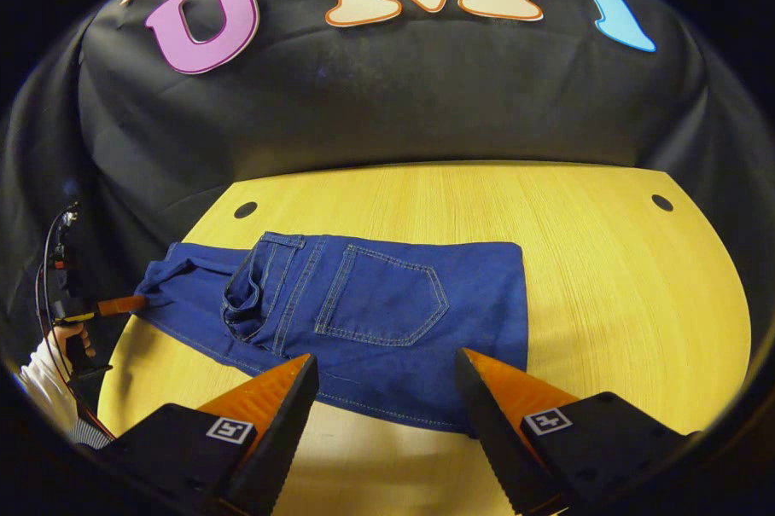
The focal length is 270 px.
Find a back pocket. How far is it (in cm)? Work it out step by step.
Position in the image: (385, 305)
Edges: (330, 287), (439, 318)
Apparent size = sqrt((439 - 330)**2 + (318 - 287)**2) = 113 px
Physical size ~ 12.3 cm
Depth = focal length * physical size / apparent size = 270 * 12.3 / 113 = 29.4 cm
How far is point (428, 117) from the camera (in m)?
0.45
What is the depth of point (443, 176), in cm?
51.4
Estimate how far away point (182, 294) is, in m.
0.35
